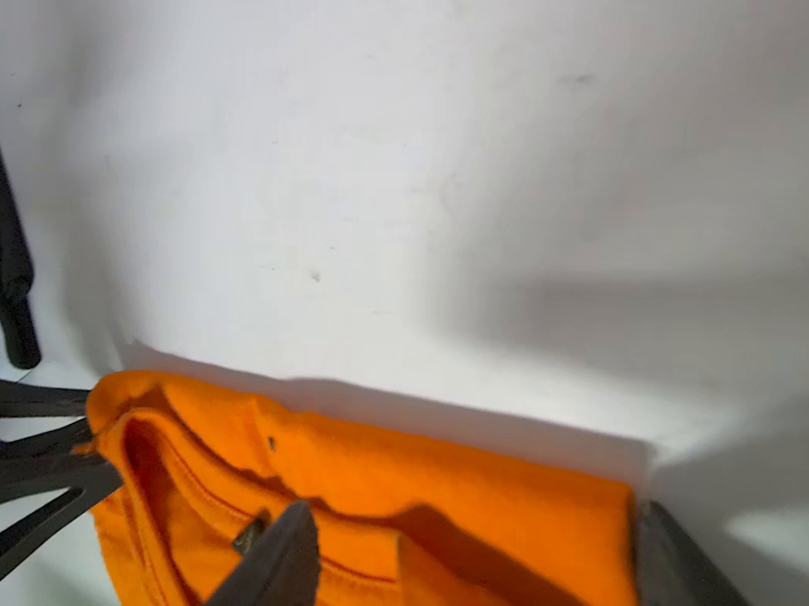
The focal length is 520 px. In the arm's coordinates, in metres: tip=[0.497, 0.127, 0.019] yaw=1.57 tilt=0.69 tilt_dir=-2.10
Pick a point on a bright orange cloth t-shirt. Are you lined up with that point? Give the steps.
Bright orange cloth t-shirt: pixel (478, 568)
Where the gripper would land if lowered straight down: (507, 502)
Gap right in the picture: about -0.007 m
Gap up in the picture: about -0.016 m
Picture right, in the arm's axes = (cos(yaw), sin(yaw)) = (cos(1.57), sin(1.57)) = (0.001, 1.000)
Picture up, in the arm's axes = (-sin(yaw), cos(yaw)) = (-1.000, 0.001)
Move = gap right * picture right + gap up * picture up = -0.007 * (0.001, 1.000) + (-0.016) * (-1.000, 0.001) = (0.016, -0.007) m
New position = tip + move = (0.497, 0.127) + (0.016, -0.007) = (0.513, 0.120) m
Length of the move = sqrt(0.016^2 + (-0.007)^2) = 0.017 m
Lined up (within 0.02 m)? 0.017 < 0.02, so yes
